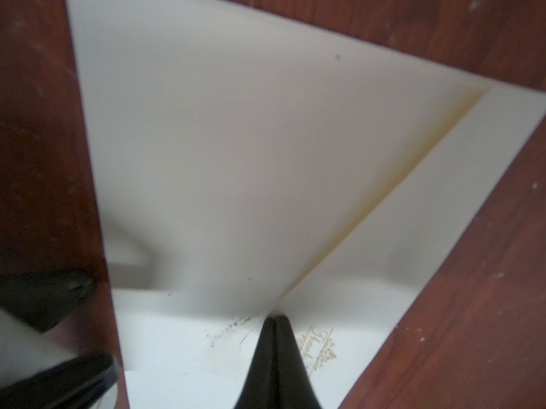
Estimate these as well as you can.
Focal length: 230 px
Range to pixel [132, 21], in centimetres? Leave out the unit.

4.8

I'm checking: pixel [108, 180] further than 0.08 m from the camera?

nope

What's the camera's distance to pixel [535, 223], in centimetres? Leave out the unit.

7.5

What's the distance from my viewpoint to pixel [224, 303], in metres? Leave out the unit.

0.088

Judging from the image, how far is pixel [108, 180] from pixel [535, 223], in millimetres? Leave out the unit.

134

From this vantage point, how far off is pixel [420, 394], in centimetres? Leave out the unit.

12.7

